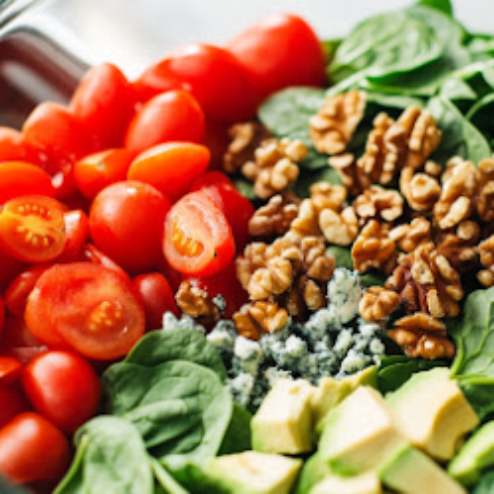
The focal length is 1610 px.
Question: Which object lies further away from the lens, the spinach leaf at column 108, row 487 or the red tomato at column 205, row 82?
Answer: It's the red tomato.

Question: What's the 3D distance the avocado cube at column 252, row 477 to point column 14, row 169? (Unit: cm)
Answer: Just about 13.3 cm.

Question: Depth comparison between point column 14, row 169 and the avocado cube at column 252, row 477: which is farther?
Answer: The farther one is point column 14, row 169.

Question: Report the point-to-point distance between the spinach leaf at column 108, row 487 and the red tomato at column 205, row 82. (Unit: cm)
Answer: About 16.2 cm.

